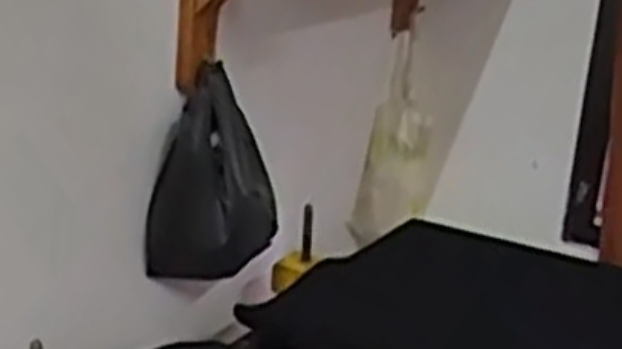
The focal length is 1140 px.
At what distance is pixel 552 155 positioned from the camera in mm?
1732

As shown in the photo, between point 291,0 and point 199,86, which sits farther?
point 291,0

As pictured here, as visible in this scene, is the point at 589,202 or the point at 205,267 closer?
the point at 205,267

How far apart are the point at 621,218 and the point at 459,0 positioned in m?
0.391

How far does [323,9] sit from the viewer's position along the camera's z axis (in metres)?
1.636

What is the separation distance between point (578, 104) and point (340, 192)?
15.00 inches

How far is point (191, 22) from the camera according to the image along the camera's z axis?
129.2cm

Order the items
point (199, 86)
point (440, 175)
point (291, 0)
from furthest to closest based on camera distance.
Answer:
point (440, 175) > point (291, 0) > point (199, 86)

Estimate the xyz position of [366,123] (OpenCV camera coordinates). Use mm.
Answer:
(83, -78, 1734)

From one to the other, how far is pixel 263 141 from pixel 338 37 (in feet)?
0.645

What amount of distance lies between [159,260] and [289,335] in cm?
17.5

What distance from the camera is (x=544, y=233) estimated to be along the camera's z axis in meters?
1.773

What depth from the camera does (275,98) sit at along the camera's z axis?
169.1 cm

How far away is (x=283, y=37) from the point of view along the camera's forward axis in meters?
1.661

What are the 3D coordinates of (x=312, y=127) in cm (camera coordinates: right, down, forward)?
(0.2, -7.0, 172.0)

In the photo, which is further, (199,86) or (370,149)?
(370,149)

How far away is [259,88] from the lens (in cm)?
168.3

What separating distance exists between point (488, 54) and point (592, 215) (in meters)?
0.285

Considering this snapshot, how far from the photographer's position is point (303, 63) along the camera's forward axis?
167.4cm

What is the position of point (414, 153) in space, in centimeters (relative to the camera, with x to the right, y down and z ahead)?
(16.1, -3.2, 177.1)

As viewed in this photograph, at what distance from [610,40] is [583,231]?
0.963 feet

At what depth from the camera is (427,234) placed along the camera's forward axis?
4.765 ft

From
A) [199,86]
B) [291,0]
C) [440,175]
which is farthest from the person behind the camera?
[440,175]
